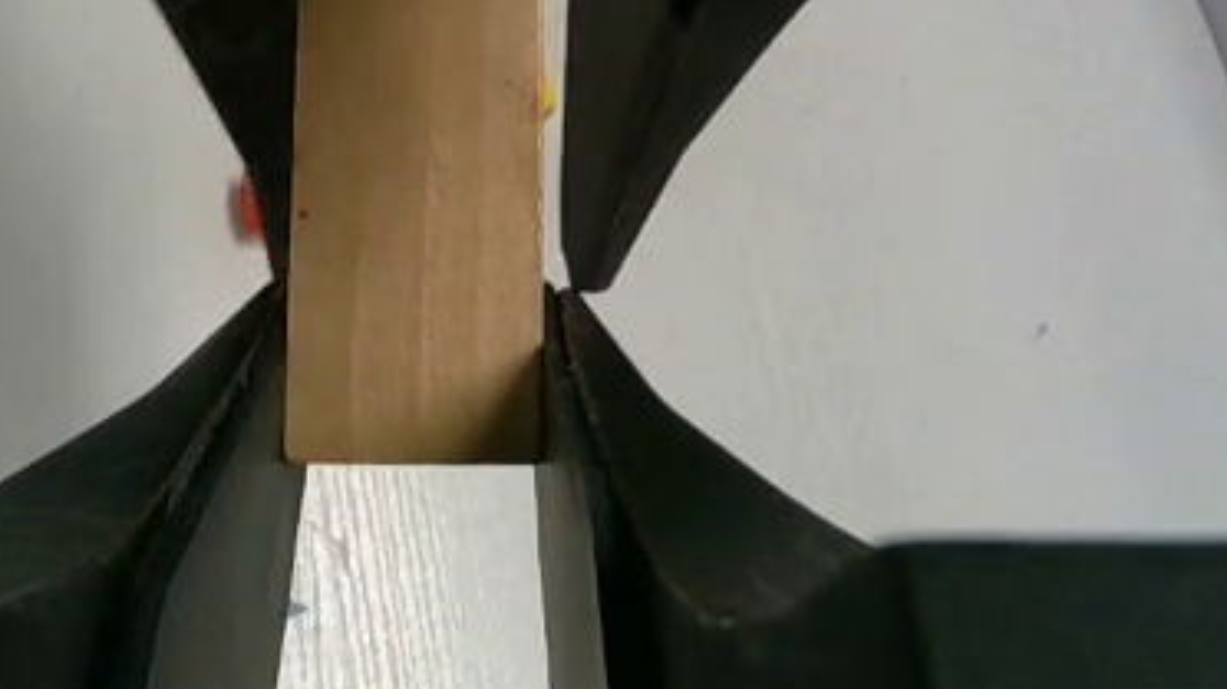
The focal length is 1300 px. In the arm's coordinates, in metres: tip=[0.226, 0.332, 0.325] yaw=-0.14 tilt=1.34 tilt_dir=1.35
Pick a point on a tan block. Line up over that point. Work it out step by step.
Tan block: at (413, 209)
Spot straight below the gripper: (424, 317)
Gap right in the picture: about -0.007 m
Gap up in the picture: about 0.003 m
Picture right, in the arm's axes = (cos(yaw), sin(yaw)) = (cos(-0.14), sin(-0.14)) = (0.990, -0.140)
Picture up, in the arm's axes = (-sin(yaw), cos(yaw)) = (0.140, 0.990)
Move = gap right * picture right + gap up * picture up = -0.007 * (0.990, -0.140) + 0.003 * (0.140, 0.990) = (-0.007, 0.004) m
Goal = tip + move = (0.226, 0.332) + (-0.007, 0.004) = (0.219, 0.336) m
Length of the move = sqrt((-0.007)^2 + 0.004^2) = 0.008 m
Lined up before moving (within 0.02 m)? 0.008 < 0.02, so yes
